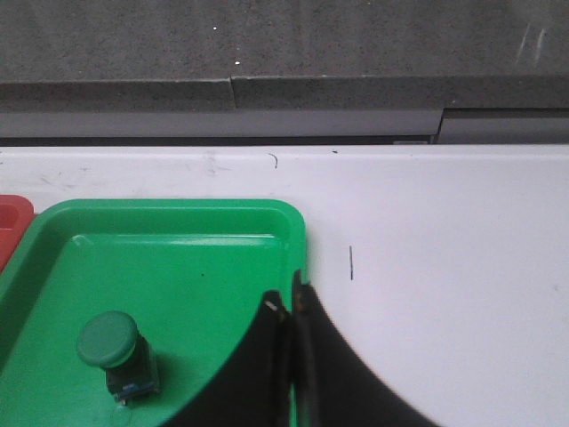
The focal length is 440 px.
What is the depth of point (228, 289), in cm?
38.4
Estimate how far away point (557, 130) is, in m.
0.482
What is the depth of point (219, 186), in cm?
47.7
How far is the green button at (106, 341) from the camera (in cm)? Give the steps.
Real size ≈ 3.4 cm
Opposite edges: (100, 366), (114, 311)
Size in pixels = sqrt((114 - 100)^2 + (366 - 311)^2) = 57 px
Distance from the camera = focal length * real size / size in pixels = 440 * 3.4 / 57 = 26.2 cm
